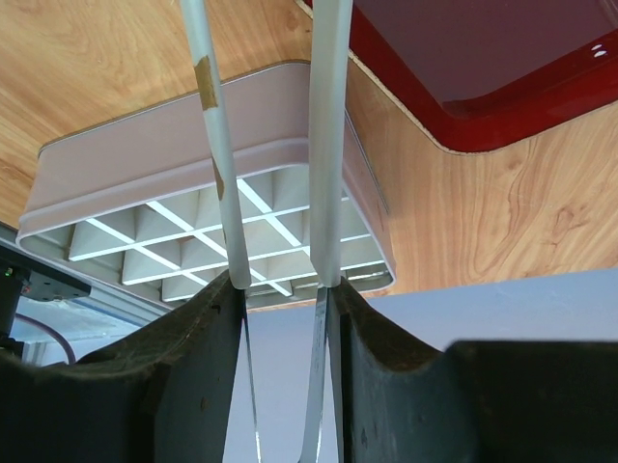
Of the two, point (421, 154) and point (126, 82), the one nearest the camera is point (126, 82).
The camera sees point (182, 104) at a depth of 20.2 cm.
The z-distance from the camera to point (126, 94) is 20.1 cm.
